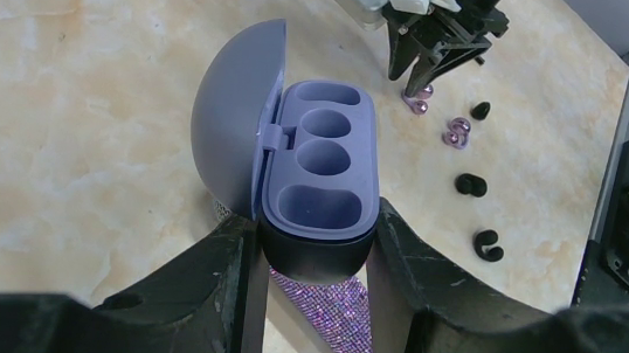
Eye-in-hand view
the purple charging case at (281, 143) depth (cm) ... 12.3
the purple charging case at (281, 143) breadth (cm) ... 5.6
